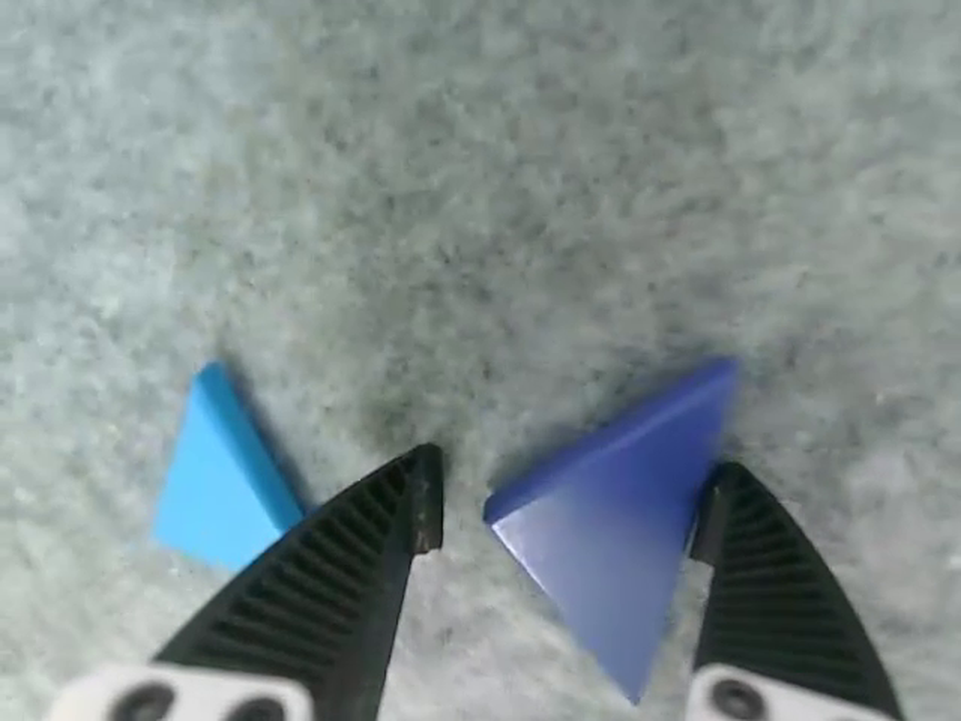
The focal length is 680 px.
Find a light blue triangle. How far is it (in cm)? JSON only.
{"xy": [218, 479], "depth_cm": 11.2}
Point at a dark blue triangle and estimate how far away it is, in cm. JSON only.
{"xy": [616, 556], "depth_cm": 11.2}
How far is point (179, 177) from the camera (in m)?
0.099
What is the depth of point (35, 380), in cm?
11.5
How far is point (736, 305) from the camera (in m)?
0.100
